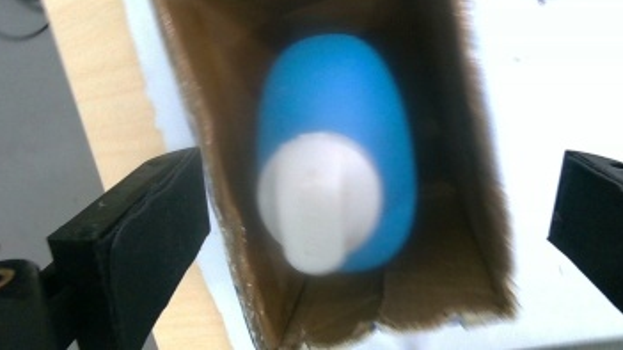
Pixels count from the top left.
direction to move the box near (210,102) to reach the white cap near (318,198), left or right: right
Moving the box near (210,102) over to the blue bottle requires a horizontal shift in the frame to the right.
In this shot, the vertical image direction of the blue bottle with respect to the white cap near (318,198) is up.
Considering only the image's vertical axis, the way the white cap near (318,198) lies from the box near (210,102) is down.
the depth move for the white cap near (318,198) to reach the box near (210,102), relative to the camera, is farther
